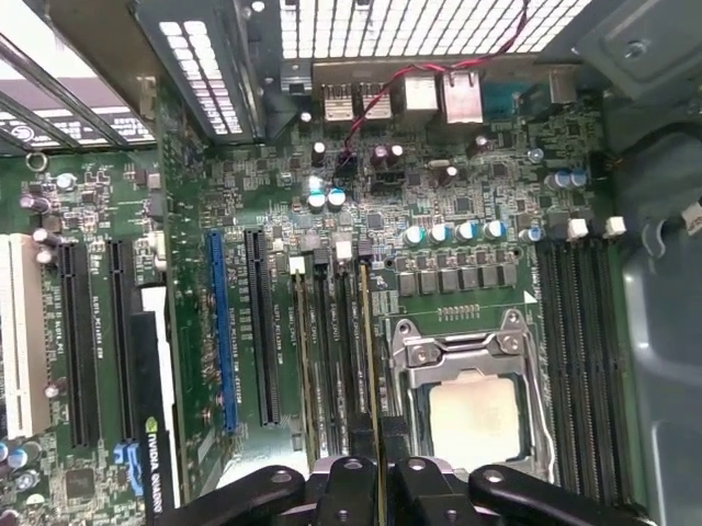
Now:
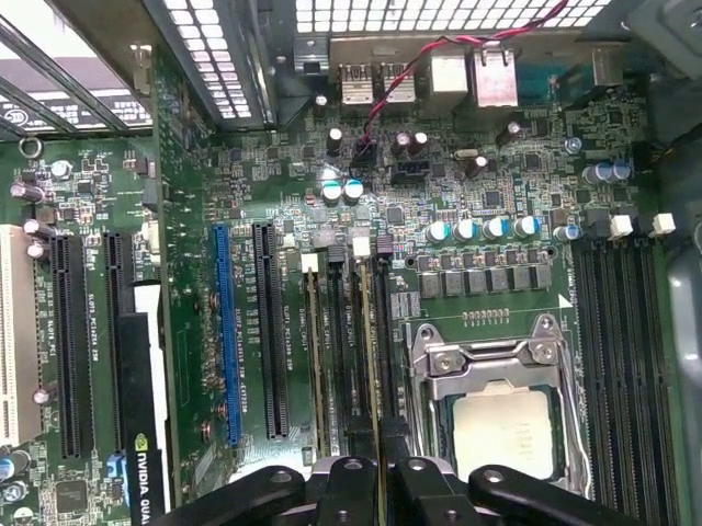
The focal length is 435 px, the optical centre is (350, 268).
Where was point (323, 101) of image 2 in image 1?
[307, 117]
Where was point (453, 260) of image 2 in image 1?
[428, 261]
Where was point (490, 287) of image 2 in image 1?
[462, 285]
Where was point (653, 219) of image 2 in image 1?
[606, 222]
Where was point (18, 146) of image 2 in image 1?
[24, 160]
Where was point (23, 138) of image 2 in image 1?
[30, 153]
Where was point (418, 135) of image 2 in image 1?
[394, 148]
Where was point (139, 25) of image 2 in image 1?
[145, 61]
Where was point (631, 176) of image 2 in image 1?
[588, 183]
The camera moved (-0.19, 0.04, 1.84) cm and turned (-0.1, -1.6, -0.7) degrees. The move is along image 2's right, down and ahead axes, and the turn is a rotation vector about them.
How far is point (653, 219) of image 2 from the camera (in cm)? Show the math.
Match in image 1: (606, 222)
Lens distortion: small
With the camera's turn undone = (606, 222) rotated by (0.1, 1.6, 0.7) degrees = (623, 224)
Disparity in x = 623 − 653 = -30 px
Pixels from centre = 623 − 350 = 273 px
Depth = (focal length × move right − pixels from centre × move ahead) ÷ disparity = (435 × (-0.19) − 273 × 1.84) ÷ (-30) = (-82.65 − 502.32) ÷ (-30) = -584.97 ÷ (-30) = 19.5 cm
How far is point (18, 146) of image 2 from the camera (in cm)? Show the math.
Match in image 1: (24, 160)
Lens distortion: small
With the camera's turn undone = (24, 160) rotated by (0.1, 1.6, 0.7) degrees = (44, 158)
Disparity in x = 44 − 18 = 26 px
Pixels from centre = 44 − 350 = -306 px
Depth = (focal length × move right − pixels from centre × move ahead) ÷ disparity = (435 × (-0.19) − (-306) × 1.84) ÷ 26 = (-82.65 − (-563.04)) ÷ 26 = 480.39 ÷ 26 = 18.5 cm
